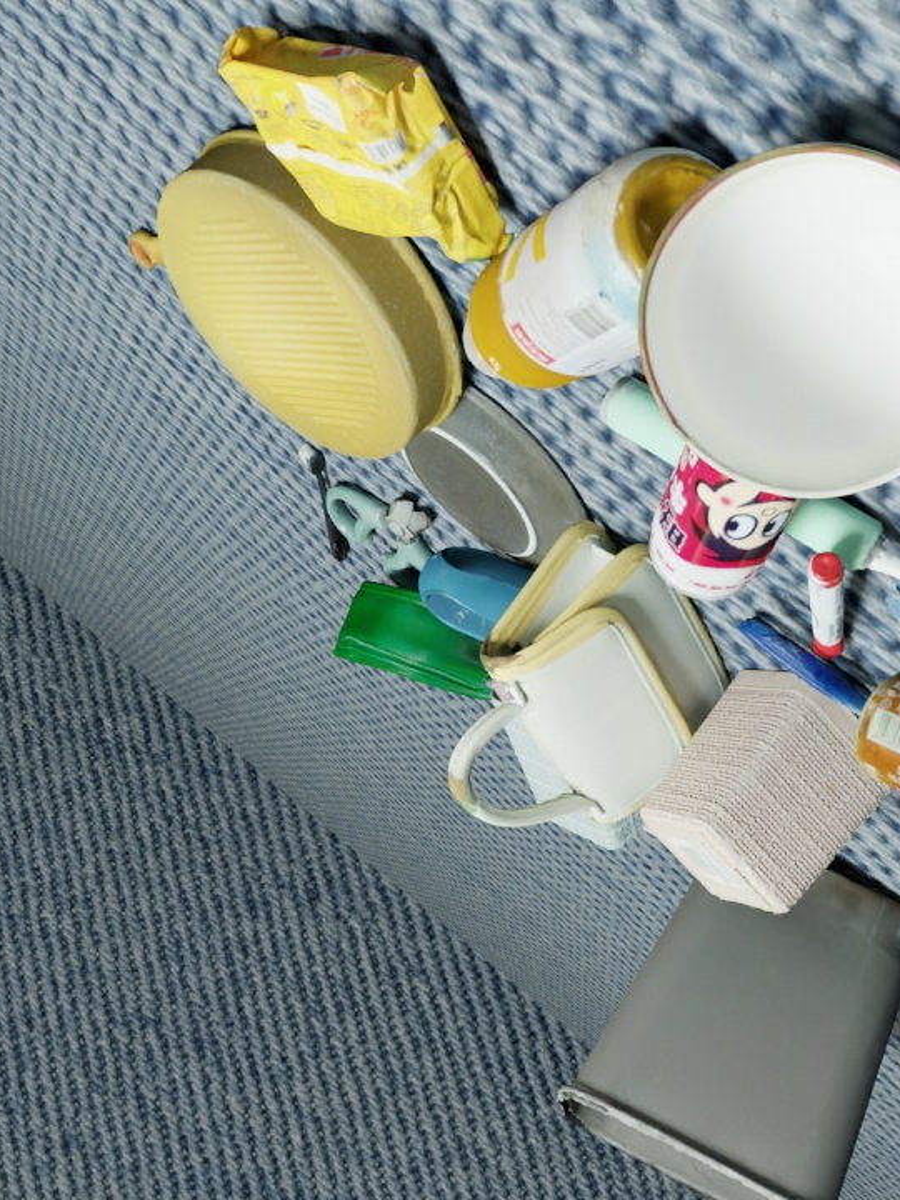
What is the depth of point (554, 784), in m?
0.971
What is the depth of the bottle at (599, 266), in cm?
62.7
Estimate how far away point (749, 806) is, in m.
0.832
